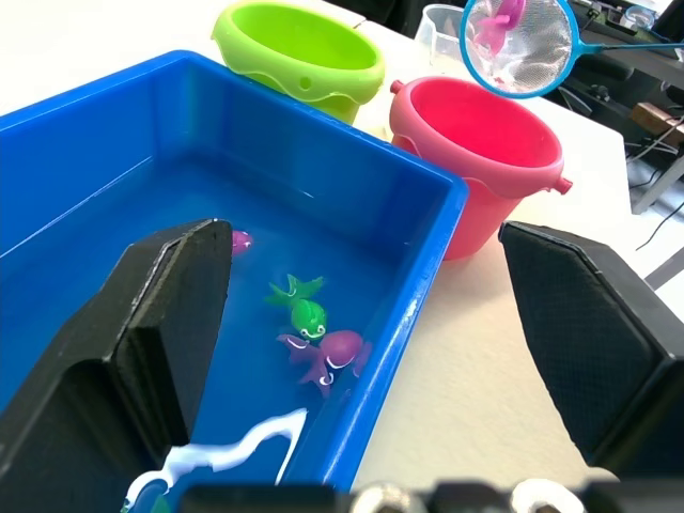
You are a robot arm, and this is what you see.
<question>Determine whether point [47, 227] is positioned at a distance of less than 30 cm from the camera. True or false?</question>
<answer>True.</answer>
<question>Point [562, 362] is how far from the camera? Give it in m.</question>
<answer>Around 0.074 m.</answer>
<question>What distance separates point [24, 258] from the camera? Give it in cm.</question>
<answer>Roughly 20.4 cm from the viewpoint.</answer>
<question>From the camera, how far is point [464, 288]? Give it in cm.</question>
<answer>The depth is 28.8 cm.</answer>
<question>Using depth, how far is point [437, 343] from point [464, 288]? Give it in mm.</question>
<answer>About 58 mm apart.</answer>
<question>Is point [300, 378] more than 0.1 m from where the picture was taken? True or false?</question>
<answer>True.</answer>
